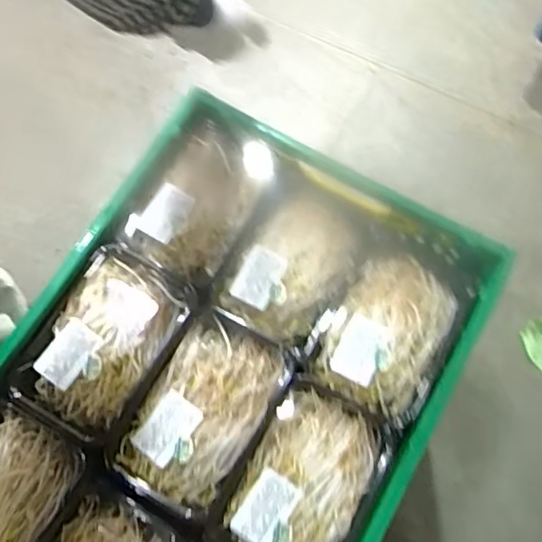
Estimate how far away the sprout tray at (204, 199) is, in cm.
60.7
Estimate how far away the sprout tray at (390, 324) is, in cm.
57.6
